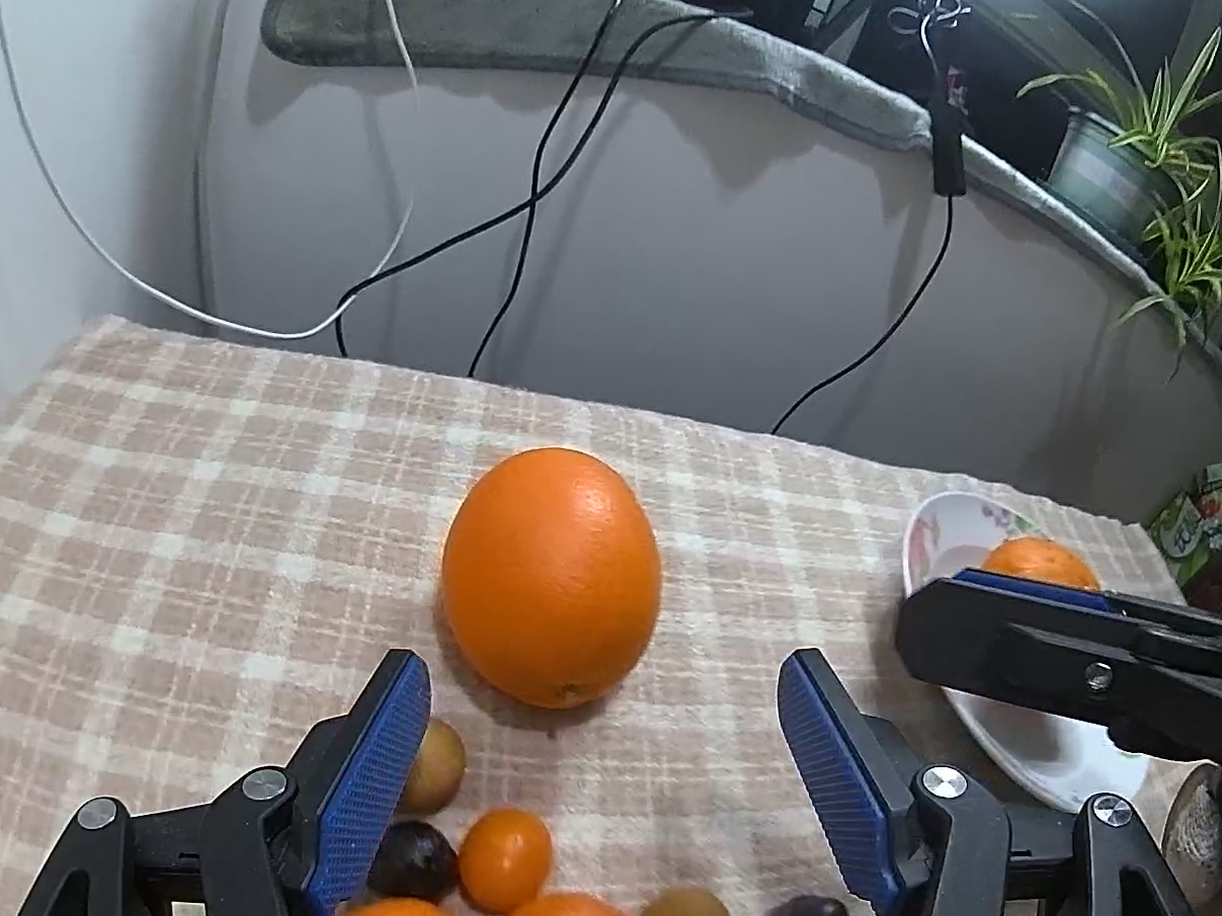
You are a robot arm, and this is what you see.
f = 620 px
Operator: Which is closer to where the photo was taken from, the checked tabletop @ (142, 513) or the large orange @ (554, 576)?
Robot: large orange
Operator: The large orange @ (554, 576) — how wide is it in reality, in centimetres? Just the number.
Robot: 6.2
